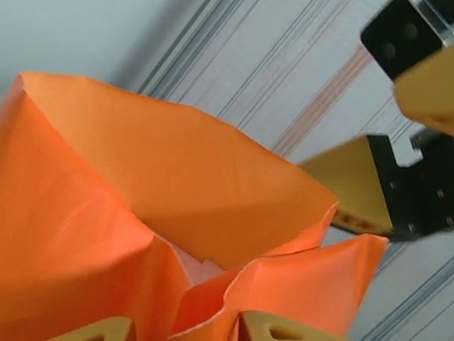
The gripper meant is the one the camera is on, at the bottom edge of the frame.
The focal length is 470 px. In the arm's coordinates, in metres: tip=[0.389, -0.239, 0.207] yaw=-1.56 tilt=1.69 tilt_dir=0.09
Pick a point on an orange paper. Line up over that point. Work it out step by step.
Orange paper: pixel (97, 255)
Going straight down, the gripper lands at: (183, 333)
Gap right in the image: about -0.021 m
Gap up in the image: about 0.018 m
Image right, in the arm's axes = (cos(yaw), sin(yaw)) = (cos(-1.56), sin(-1.56)) = (0.011, -1.000)
Image up, in the arm's axes = (-sin(yaw), cos(yaw)) = (1.000, 0.011)
Move = gap right * image right + gap up * image up = -0.021 * (0.011, -1.000) + 0.018 * (1.000, 0.011) = (0.018, 0.021) m
Target = tip + move = (0.389, -0.239) + (0.018, 0.021) = (0.407, -0.218) m
Distance to move = sqrt(0.018^2 + 0.021^2) = 0.028 m
Lined up to begin with (within 0.02 m)? 0.028 >= 0.02, so no
